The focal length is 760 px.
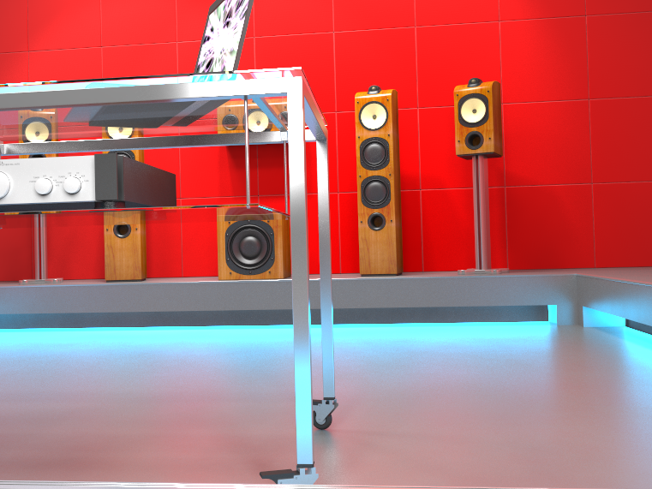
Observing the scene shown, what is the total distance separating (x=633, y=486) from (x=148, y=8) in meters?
4.31

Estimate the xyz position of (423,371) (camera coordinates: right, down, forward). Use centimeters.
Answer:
(32, 41, 250)

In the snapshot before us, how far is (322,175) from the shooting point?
5.58 feet

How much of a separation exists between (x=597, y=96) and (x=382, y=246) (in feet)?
5.36

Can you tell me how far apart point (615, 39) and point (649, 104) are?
1.42 ft

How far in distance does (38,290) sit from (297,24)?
224 cm

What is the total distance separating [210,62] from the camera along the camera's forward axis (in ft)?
5.28

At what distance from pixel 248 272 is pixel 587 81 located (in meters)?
2.31

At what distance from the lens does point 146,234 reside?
4.78 meters

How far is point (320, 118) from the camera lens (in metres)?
1.53

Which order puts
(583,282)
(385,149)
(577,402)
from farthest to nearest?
(385,149), (583,282), (577,402)

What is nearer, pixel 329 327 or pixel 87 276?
pixel 329 327

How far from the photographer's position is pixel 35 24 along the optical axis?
15.9 ft

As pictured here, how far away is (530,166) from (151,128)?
3.36 meters

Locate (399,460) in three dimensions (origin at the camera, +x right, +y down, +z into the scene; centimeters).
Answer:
(14, 41, 146)

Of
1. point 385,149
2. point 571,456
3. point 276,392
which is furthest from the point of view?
point 385,149

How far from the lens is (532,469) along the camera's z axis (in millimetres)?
1393

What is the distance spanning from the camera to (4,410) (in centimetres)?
197

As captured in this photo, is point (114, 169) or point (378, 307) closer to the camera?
point (114, 169)

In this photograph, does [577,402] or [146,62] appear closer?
[577,402]

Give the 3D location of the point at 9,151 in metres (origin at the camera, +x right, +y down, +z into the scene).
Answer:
(-0.75, -0.22, 1.75)

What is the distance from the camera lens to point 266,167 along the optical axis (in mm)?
4727

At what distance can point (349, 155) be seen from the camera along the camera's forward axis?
4.69 m
